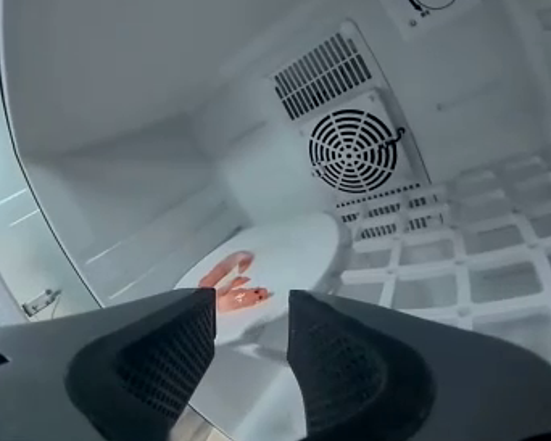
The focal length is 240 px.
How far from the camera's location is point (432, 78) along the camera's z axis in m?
0.15

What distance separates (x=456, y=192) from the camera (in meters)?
0.19

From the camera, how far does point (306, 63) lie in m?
0.19

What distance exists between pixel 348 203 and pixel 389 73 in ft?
0.42

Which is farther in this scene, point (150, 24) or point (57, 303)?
point (57, 303)

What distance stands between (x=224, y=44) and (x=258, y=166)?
146mm

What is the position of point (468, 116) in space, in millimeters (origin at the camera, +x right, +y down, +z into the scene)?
(153, -73, 155)

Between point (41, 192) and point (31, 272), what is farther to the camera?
point (31, 272)

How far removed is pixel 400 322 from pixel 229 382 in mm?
279

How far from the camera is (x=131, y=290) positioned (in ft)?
0.71

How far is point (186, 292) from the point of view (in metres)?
0.10

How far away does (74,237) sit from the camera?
0.600ft

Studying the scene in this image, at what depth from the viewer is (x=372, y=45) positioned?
158 mm

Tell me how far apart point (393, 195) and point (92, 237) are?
283mm

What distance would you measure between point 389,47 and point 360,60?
0.085 ft

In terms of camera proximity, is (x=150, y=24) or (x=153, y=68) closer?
(x=150, y=24)

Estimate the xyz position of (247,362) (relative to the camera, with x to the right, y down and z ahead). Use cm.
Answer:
(-3.3, 18.5, 30.2)

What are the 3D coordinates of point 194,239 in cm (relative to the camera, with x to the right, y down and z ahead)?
(-9.4, 2.3, 27.6)

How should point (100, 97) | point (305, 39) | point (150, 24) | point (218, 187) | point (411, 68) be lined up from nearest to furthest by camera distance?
1. point (150, 24)
2. point (100, 97)
3. point (411, 68)
4. point (305, 39)
5. point (218, 187)

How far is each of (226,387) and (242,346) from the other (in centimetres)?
19.6

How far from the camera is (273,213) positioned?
0.31 metres

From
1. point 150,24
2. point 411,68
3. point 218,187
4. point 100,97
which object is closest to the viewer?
point 150,24

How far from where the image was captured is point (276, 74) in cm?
20.9
